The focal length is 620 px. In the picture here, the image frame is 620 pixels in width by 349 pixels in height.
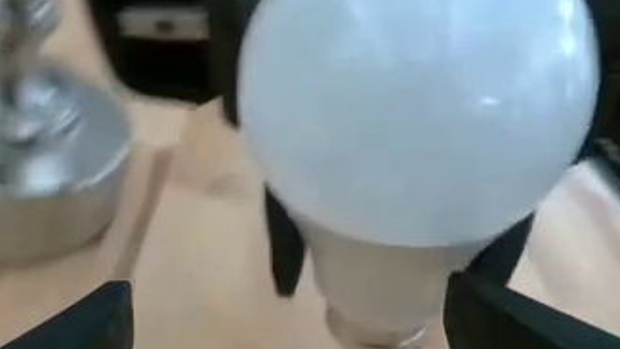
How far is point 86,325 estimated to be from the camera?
0.08 m

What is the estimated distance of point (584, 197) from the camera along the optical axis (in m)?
0.40

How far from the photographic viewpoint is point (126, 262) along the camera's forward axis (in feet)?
0.75

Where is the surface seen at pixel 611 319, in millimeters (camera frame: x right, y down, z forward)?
(147, 72, 320)

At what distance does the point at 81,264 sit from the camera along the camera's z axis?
21.8cm

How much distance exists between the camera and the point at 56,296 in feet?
0.66

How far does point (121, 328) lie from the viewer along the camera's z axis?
95 millimetres

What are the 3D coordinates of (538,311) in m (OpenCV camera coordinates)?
(0.032, 0.020, 0.092)

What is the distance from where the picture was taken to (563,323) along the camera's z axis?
88mm

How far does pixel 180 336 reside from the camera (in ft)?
0.68

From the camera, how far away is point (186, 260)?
242 mm

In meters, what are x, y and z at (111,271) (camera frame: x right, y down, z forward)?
(-0.074, 0.036, 0.221)
